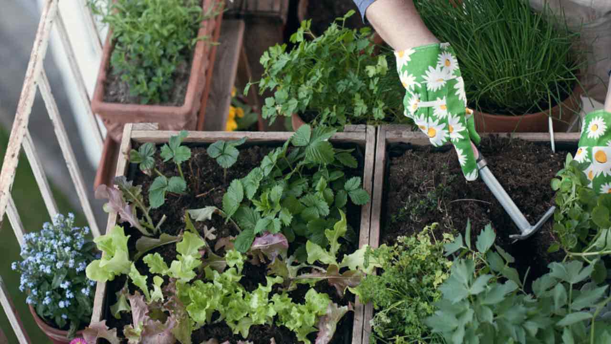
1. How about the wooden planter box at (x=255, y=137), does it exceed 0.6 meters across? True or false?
False.
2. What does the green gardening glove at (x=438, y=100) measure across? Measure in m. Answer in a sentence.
The width of the green gardening glove at (x=438, y=100) is 0.09 meters.
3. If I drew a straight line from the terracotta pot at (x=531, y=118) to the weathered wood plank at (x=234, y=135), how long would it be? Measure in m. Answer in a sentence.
distance from the terracotta pot at (x=531, y=118) to the weathered wood plank at (x=234, y=135) is roughly 0.48 meters
